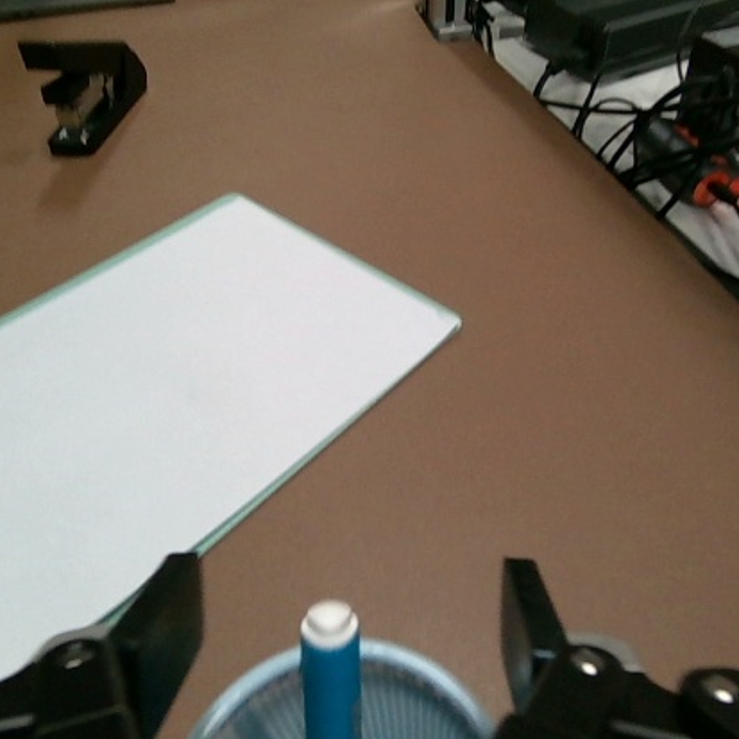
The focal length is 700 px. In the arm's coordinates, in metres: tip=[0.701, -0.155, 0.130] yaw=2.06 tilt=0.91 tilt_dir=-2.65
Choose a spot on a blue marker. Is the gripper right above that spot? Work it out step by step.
Blue marker: pixel (333, 689)
Spot straight below the gripper: (360, 627)
Gap right in the picture ≈ -0.007 m
Gap up in the picture ≈ -0.012 m
Picture right, in the arm's axes = (cos(yaw), sin(yaw)) = (cos(2.06), sin(2.06)) = (-0.470, 0.883)
Picture up, in the arm's axes = (-sin(yaw), cos(yaw)) = (-0.883, -0.470)
Move = gap right × picture right + gap up × picture up = -0.007 × (-0.470, 0.883) + (-0.012) × (-0.883, -0.470) = (0.014, -0.001) m
New position = tip + move = (0.701, -0.155) + (0.014, -0.001) = (0.715, -0.156) m
Length of the move = √(0.014² + (-0.001)²) = 0.014 m
Lined up (within 0.02 m)? 0.014 < 0.02, so yes
